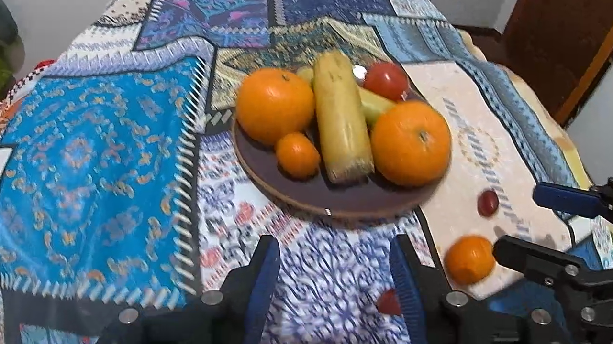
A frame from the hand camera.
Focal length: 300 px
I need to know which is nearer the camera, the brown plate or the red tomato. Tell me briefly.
The brown plate is nearer the lens.

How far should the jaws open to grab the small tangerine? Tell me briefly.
I'd estimate 3.0 cm.

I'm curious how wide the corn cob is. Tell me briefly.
My estimate is 3.5 cm.

